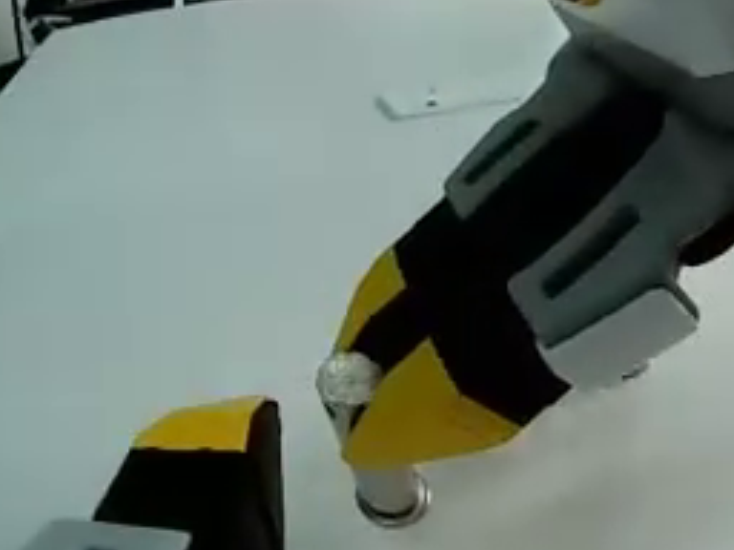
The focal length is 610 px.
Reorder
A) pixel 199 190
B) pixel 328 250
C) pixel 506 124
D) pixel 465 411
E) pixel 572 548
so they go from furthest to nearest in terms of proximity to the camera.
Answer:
pixel 199 190
pixel 328 250
pixel 572 548
pixel 506 124
pixel 465 411

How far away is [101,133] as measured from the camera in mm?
520

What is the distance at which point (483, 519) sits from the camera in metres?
0.21

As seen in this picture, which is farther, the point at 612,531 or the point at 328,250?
the point at 328,250

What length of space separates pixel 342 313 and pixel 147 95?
0.41 metres

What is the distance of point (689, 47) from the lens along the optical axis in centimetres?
9.0

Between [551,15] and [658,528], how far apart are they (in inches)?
29.37

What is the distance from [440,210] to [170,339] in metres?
0.19

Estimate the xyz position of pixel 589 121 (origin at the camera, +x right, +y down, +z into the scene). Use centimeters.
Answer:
(5.6, -3.9, 14.3)

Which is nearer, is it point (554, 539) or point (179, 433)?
point (179, 433)

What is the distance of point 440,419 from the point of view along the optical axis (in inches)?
5.59

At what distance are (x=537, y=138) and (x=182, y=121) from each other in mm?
442

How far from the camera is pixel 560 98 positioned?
15.3cm

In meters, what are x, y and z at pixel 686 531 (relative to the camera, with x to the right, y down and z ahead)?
(0.104, 0.099, 0.186)

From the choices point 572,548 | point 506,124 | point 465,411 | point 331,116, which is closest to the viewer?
point 465,411

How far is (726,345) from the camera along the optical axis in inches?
9.90

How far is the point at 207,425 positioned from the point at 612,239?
92 millimetres

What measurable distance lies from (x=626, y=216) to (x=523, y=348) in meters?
0.04

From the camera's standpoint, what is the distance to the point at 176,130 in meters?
0.51

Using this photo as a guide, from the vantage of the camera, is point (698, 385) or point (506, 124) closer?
point (506, 124)

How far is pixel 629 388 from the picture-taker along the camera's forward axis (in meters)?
0.24

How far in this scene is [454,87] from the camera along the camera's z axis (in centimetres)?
54.4

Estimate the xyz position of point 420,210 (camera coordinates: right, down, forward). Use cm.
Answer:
(3.4, -4.0, 37.9)
